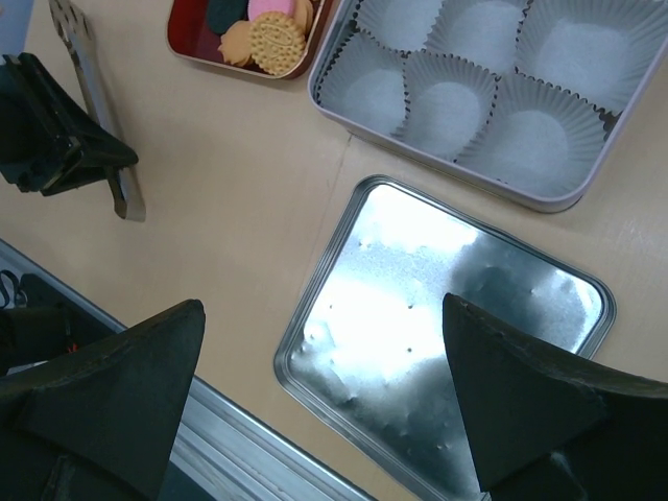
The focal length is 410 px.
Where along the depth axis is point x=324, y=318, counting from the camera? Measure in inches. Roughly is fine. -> Approximately 13 inches.
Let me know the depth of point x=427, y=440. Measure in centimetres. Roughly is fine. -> Approximately 29 centimetres.
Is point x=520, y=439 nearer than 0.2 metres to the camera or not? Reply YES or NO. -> YES.
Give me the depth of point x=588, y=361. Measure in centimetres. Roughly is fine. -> Approximately 9 centimetres.
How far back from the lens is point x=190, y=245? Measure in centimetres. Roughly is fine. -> Approximately 40 centimetres.
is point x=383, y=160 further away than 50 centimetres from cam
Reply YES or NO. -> NO.
